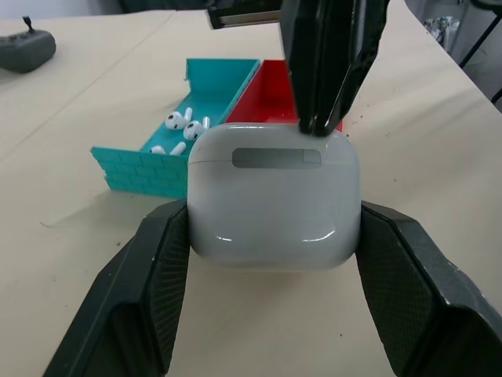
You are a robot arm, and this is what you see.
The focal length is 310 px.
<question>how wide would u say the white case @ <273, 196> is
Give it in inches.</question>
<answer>Maybe 2.0 inches.</answer>
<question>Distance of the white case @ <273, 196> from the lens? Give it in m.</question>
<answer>It's about 0.088 metres away.</answer>
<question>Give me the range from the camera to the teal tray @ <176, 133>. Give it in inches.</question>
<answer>About 10.7 inches.</answer>
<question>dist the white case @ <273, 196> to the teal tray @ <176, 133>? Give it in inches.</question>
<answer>Looks like 8.0 inches.</answer>
